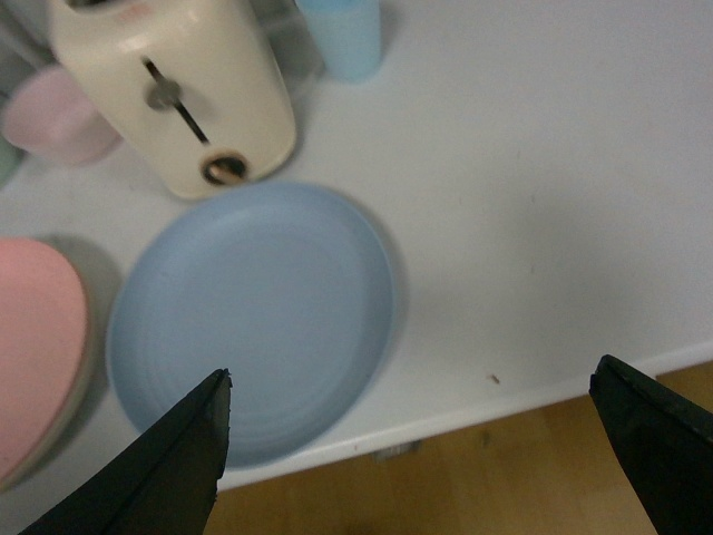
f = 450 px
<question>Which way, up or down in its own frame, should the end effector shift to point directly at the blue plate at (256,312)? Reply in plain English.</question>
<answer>It's down in the gripper's frame.</answer>
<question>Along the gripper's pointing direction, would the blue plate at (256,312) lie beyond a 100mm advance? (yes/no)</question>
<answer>yes</answer>
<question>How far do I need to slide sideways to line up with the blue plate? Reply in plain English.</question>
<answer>About 86mm left.</answer>
